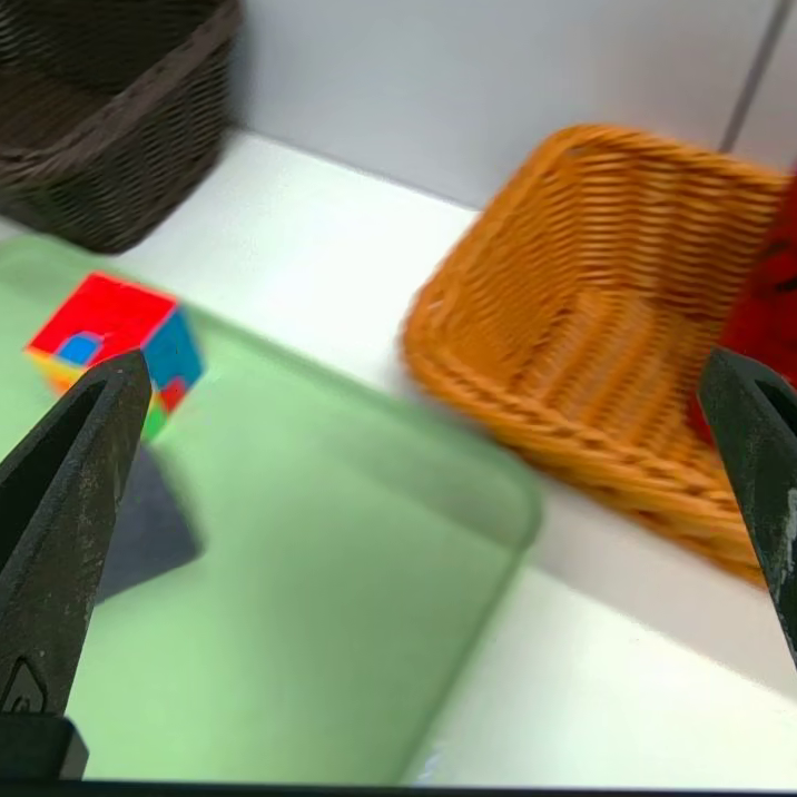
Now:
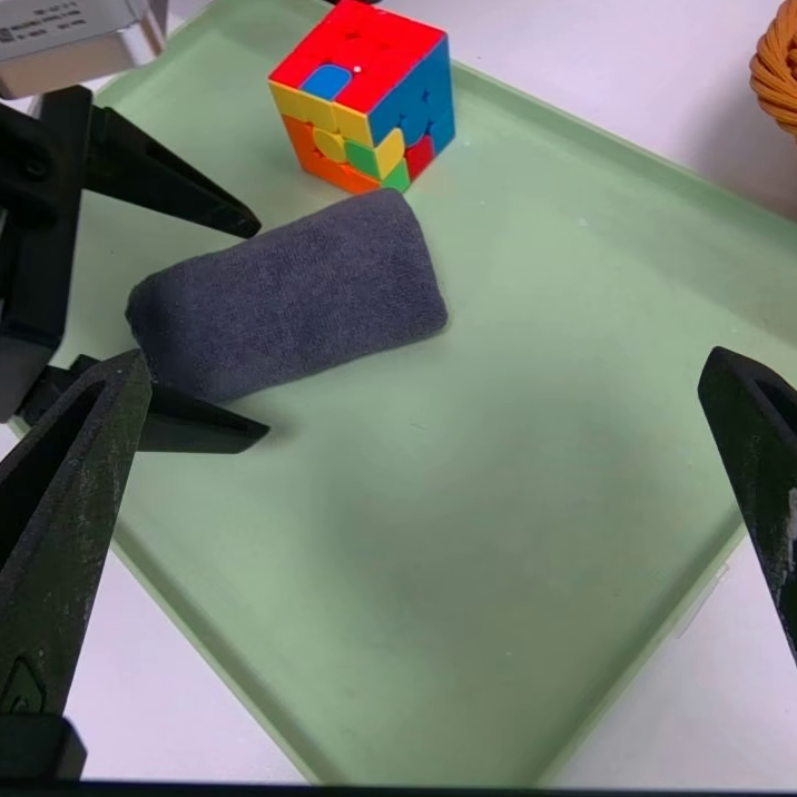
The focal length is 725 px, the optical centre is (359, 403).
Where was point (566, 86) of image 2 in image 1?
[296, 320]
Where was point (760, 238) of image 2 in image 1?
[450, 445]
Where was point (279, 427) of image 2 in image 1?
hidden
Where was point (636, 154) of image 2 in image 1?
[351, 381]
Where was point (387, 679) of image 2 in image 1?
out of view
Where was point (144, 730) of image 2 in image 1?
out of view
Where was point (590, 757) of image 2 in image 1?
out of view
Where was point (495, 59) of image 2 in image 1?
[238, 298]
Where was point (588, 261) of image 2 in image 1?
[320, 476]
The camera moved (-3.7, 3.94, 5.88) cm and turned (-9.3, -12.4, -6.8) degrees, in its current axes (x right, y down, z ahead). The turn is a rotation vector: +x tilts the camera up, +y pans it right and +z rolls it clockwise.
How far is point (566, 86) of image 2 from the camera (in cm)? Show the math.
Same point in image 1: (296, 320)
Lens distortion: small
Corrected for the turn = (296, 320) rotated by (9.3, 12.4, 6.8) degrees = (472, 199)
Parallax in y = 199 − 86 = 113 px
Pixels from centre = 199 − 403 = -204 px
Depth = (focal length × move down − pixels from centre × move ahead) ÷ parallax = (725 × 3.94 − (-204) × 5.88) ÷ 113 = (2856.5 − (-1199.52)) ÷ 113 = 4056.02 ÷ 113 = 35.9 cm
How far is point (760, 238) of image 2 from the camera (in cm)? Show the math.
Same point in image 1: (450, 445)
Lens distortion: small
Corrected for the turn = (450, 445) rotated by (9.3, 12.4, 6.8) degrees = (618, 347)
Parallax in x = 618 − 760 = -142 px
Pixels from centre = 618 − 359 = 259 px
Depth = (focal length × move right − pixels from centre × move ahead) ÷ parallax = (725 × (-3.7) − 259 × 5.88) ÷ (-142) = (-2682.5 − 1522.92) ÷ (-142) = -4205.42 ÷ (-142) = 29.6 cm
